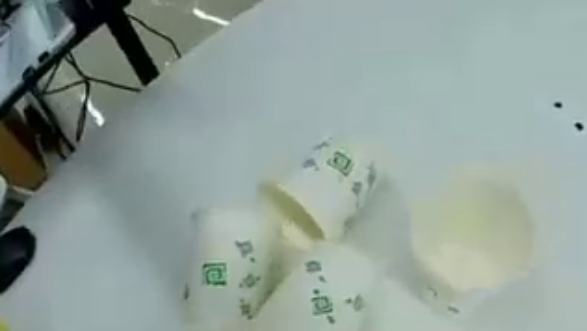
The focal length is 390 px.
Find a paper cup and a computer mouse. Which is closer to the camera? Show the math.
Paper cup: pixel (324, 194), depth ≈ 26.2 cm
Computer mouse: pixel (10, 251), depth ≈ 35.0 cm
Depths: 26.2 < 35.0
Closer: paper cup
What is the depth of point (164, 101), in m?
0.48
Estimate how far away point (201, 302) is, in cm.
23.9
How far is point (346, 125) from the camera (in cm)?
38.4
